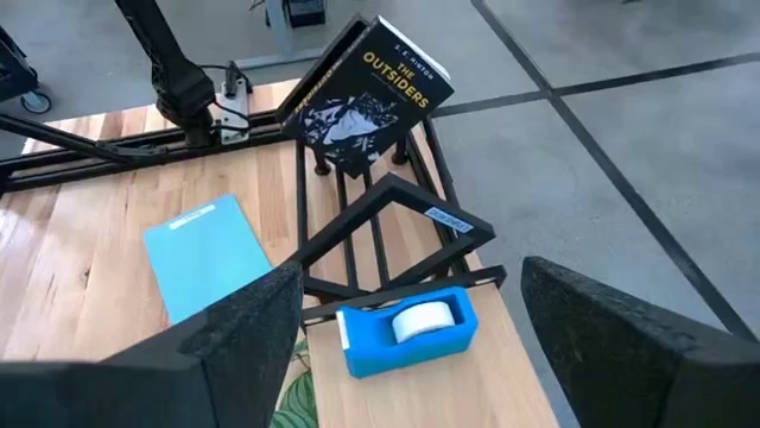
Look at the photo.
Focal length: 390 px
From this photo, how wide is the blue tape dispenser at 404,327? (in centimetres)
Roughly 5.7 cm.
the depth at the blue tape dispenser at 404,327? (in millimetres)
Looks like 337 mm.
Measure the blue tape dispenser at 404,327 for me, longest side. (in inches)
Probably 4.7 in.
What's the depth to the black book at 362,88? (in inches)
20.3 in from the camera.
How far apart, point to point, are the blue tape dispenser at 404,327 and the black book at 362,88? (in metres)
About 0.323 m.
